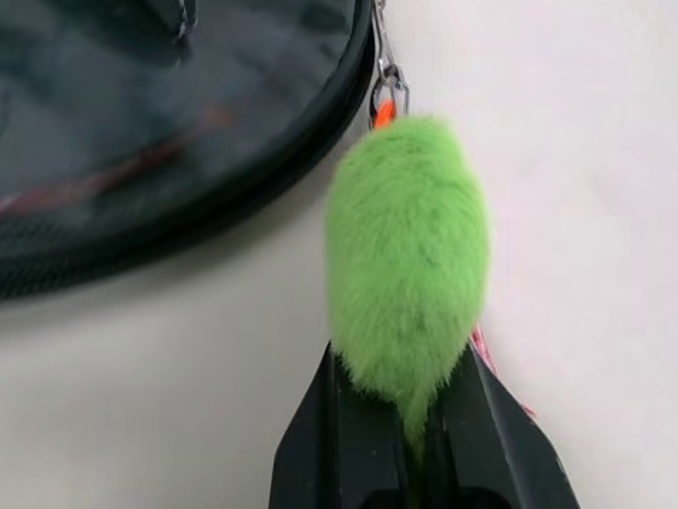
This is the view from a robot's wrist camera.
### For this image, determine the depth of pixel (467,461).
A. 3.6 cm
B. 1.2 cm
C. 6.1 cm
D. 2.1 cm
C

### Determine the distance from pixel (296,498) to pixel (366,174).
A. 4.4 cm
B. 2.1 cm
A

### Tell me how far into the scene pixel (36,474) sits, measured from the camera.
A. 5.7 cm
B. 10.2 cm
B

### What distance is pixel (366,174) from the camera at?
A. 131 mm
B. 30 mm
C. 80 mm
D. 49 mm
C

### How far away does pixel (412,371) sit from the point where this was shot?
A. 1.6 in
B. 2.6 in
B

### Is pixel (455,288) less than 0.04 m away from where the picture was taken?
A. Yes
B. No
B

